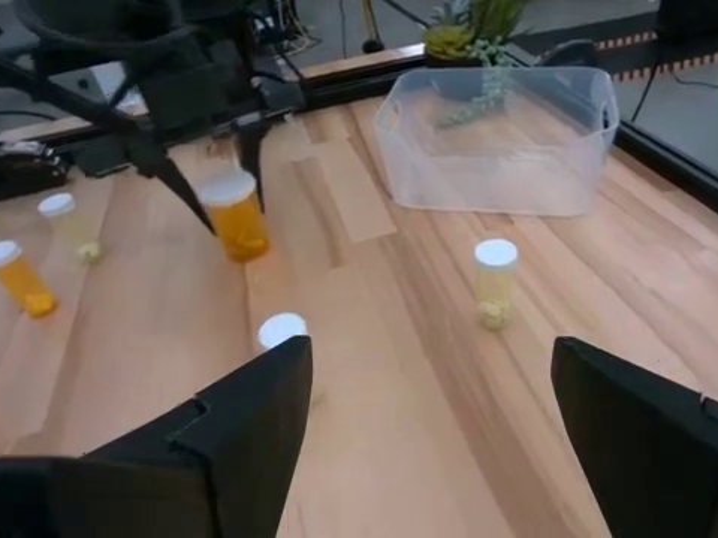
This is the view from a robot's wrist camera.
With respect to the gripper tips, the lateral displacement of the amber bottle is 0.140m to the left.
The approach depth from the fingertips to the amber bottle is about 0.285m.
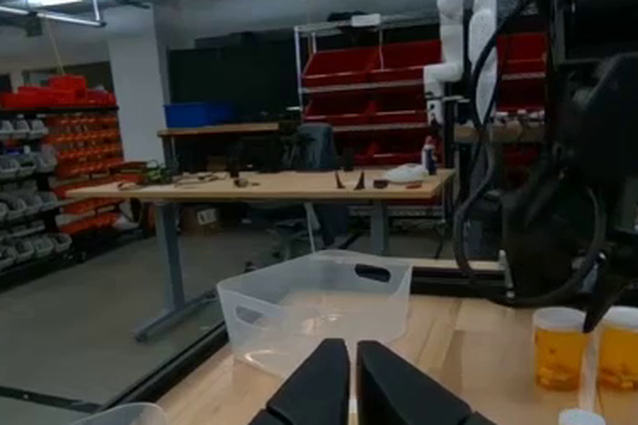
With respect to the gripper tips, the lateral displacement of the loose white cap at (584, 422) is 0.211m to the right.
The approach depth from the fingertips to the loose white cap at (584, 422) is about 0.282m.
